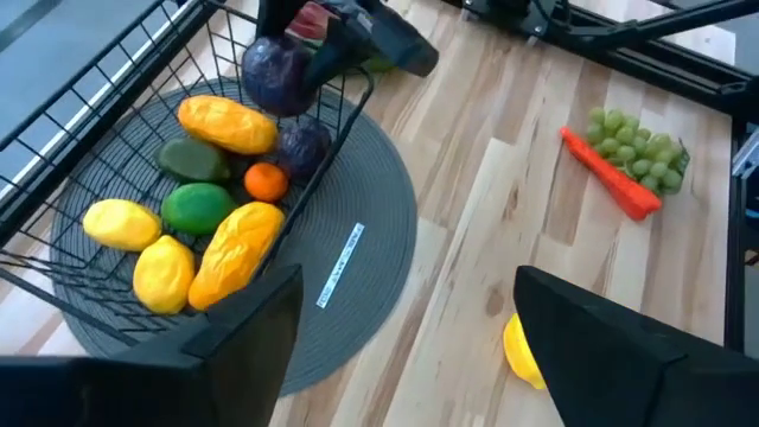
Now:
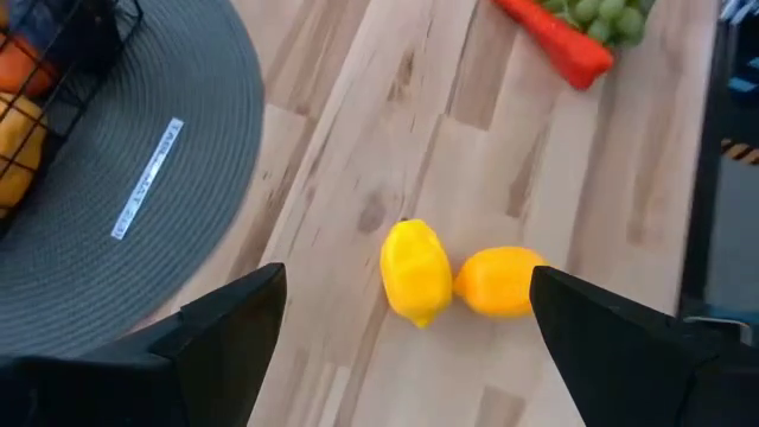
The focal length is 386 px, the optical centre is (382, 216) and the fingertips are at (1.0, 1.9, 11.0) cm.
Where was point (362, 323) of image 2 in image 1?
[491, 382]
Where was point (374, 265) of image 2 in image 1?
[497, 340]
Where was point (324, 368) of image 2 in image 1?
[465, 415]
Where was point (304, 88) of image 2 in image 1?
[444, 207]
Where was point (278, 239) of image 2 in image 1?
[430, 314]
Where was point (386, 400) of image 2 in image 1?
out of view
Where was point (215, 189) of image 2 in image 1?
[387, 273]
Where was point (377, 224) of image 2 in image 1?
[499, 310]
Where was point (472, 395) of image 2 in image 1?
out of view
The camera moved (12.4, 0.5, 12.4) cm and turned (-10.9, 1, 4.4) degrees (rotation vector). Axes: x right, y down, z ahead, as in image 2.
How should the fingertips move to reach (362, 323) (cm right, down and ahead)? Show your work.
Match in image 1: (491, 382)
Lens distortion: small
Without the rotation = (491, 382) rotated by (10.9, -1, -4.4) degrees = (487, 292)
Disparity in x = 487 - 362 = 125 px
Pixels from centre = 487 - 382 = 105 px
Depth = (focal length · move right - pixels from centre · move ahead) / disparity = (386 · 12.4 - 105 · 12.4) / 125 = (4786.4 - 1302) / 125 = 3484.4 / 125 = 27.9 cm
Right of the camera = (x - centre x) · depth / focal length = (362 - 382) · 27.9 / 386 = -1.4 cm
Down from the camera = (y - centre y) · depth / focal length = (323 - 216) · 27.9 / 386 = 7.7 cm
Offset = (right, down, depth) - fingertips = (-1.4, 7.7, 27.9) - (1.0, 1.9, 11.0) = (-2.4, 5.8, 16.9) cm
Between the fingers? no
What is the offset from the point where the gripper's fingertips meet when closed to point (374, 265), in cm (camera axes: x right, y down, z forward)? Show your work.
Match in image 1: (497, 340)
Lens distortion: small
Without the rotation = (497, 340) rotated by (10.9, -1, -4.4) degrees = (491, 254)
Disparity in x = 491 - 374 = 117 px
Pixels from centre = 491 - 382 = 109 px
Depth = (focal length · move right - pixels from centre · move ahead) / disparity = (386 · 12.4 - 109 · 12.4) / 117 = (4786.4 - 1351.6) / 117 = 3434.8 / 117 = 29.4 cm
Right of the camera = (x - centre x) · depth / focal length = (374 - 382) · 29.4 / 386 = -0.6 cm
Down from the camera = (y - centre y) · depth / focal length = (265 - 216) · 29.4 / 386 = 3.7 cm
Offset = (right, down, depth) - fingertips = (-0.6, 3.7, 29.4) - (1.0, 1.9, 11.0) = (-1.6, 1.8, 18.4) cm
Between the fingers? no
